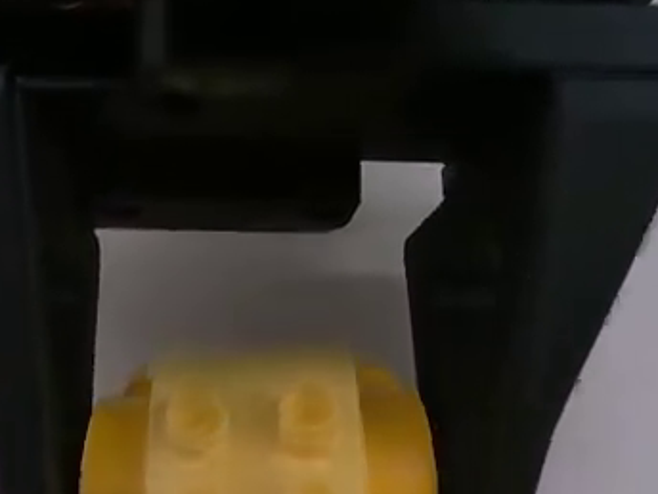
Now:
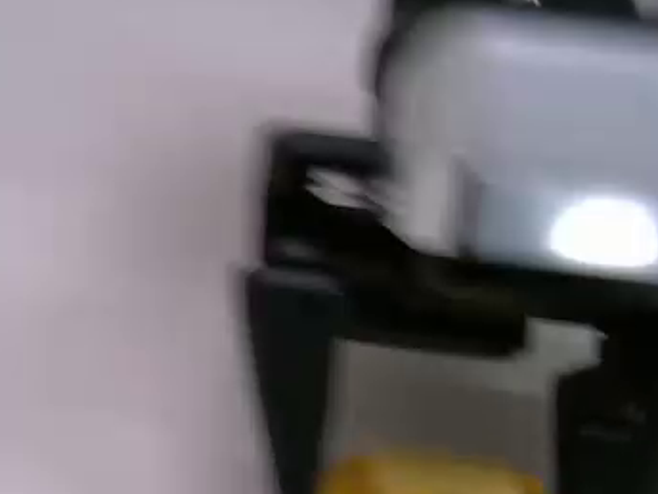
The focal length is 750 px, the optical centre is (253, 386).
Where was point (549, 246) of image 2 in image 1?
moved
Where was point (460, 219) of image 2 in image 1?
moved
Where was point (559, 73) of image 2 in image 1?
moved
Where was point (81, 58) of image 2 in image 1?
out of view
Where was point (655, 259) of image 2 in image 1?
moved
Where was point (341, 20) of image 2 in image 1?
out of view
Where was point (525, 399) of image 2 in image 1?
[353, 289]
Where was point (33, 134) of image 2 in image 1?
out of view
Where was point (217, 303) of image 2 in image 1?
out of view
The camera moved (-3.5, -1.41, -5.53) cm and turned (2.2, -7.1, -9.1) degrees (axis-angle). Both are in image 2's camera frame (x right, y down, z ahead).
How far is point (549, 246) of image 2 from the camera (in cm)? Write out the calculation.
In image 1: it moved, so can't triangulate
Depth ≈ 9.3 cm
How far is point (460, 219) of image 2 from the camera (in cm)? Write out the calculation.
In image 1: it moved, so can't triangulate
Depth ≈ 9.5 cm
